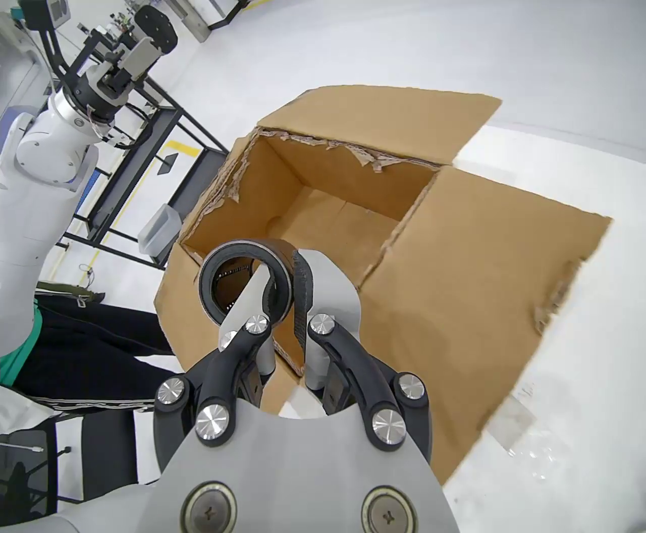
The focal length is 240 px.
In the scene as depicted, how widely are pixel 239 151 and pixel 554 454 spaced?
0.562m

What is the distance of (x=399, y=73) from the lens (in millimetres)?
1408

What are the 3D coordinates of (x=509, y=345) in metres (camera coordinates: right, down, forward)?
(0.133, 0.057, 0.152)

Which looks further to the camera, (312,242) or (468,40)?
(468,40)

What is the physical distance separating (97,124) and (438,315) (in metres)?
0.474

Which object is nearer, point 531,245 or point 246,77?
point 531,245

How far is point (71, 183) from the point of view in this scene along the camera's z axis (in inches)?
14.45

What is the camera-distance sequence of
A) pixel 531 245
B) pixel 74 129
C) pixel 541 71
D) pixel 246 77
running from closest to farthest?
pixel 531 245, pixel 74 129, pixel 541 71, pixel 246 77

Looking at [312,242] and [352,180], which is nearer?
[352,180]

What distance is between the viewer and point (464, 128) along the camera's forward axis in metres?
0.219

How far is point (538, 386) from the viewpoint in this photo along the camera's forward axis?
24.0 centimetres

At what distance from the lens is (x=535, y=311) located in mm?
149

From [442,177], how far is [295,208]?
333 millimetres

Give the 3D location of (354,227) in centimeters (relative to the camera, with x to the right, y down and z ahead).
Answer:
(7.7, -5.5, 42.0)

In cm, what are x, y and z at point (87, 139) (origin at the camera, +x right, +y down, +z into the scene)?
(-32.0, -17.5, 33.7)

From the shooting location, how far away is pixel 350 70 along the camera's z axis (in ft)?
5.379

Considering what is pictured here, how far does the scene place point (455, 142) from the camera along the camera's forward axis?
0.213 meters

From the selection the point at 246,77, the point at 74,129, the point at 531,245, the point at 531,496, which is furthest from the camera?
the point at 246,77

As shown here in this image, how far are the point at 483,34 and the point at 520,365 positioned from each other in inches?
72.57

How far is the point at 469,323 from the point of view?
0.167 meters

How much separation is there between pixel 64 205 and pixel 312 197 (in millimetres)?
411

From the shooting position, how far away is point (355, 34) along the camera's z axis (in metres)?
1.761

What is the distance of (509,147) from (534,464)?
39.3 centimetres
